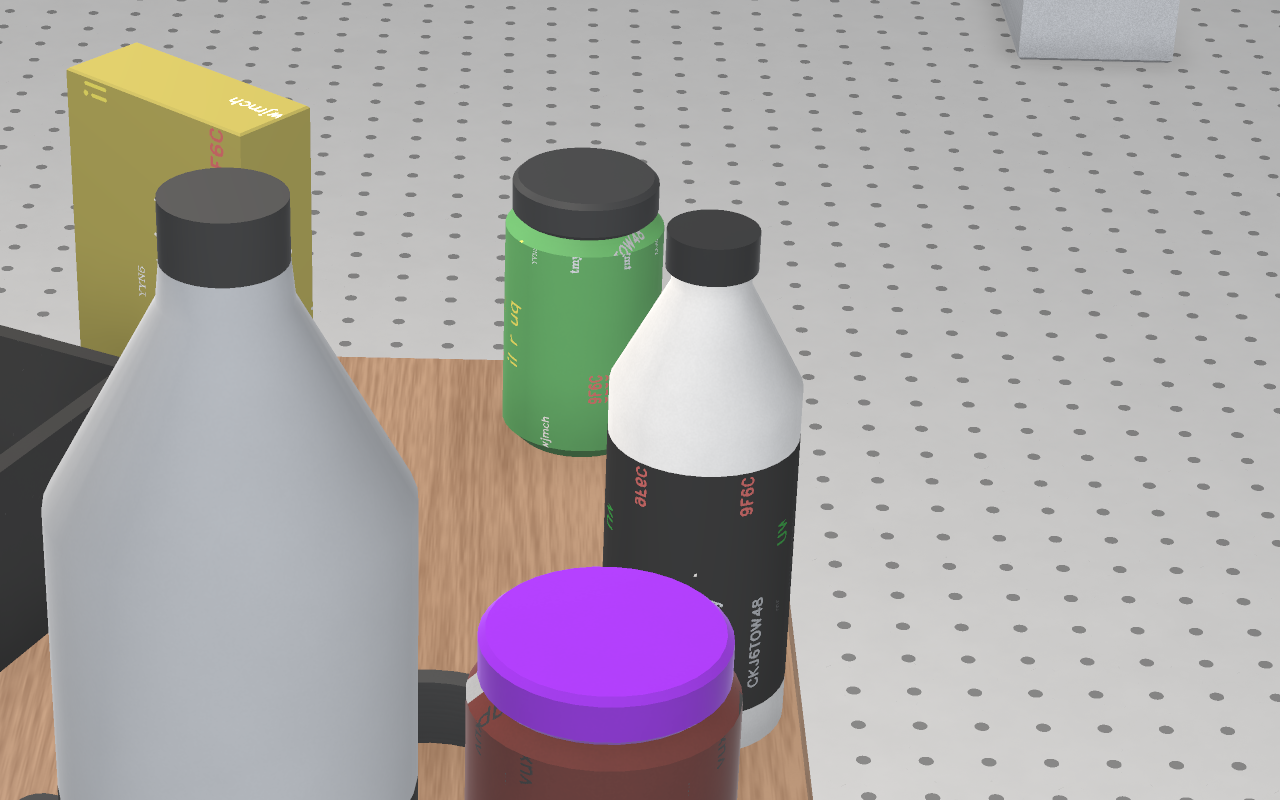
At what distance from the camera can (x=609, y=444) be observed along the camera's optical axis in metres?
1.066

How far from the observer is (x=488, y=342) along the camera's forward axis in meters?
3.079

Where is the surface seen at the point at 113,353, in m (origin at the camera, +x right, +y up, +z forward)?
(-0.194, 0.017, 1.205)

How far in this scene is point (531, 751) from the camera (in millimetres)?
859

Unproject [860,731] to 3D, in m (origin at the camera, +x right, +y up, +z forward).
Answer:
(0.170, -0.255, 2.525)

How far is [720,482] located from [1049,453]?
6.275 ft

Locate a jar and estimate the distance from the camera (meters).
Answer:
[575,290], 1.229 meters

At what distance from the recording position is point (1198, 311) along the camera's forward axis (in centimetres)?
318.9

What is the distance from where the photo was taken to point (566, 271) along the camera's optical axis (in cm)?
122.6

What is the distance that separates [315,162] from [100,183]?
2263 millimetres

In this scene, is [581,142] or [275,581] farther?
[581,142]

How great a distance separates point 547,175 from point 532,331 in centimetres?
5.9

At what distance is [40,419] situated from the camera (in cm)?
118.9

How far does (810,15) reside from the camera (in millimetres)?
3843

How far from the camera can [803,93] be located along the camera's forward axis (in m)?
3.635

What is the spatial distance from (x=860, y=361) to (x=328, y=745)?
2330 millimetres
